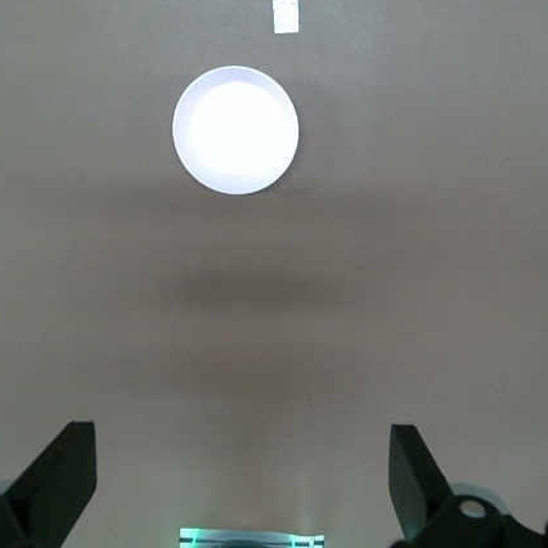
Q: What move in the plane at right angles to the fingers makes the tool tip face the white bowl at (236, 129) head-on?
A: left: 32 millimeters, up: 149 millimeters
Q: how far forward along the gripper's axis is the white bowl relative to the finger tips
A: ~360 millimeters
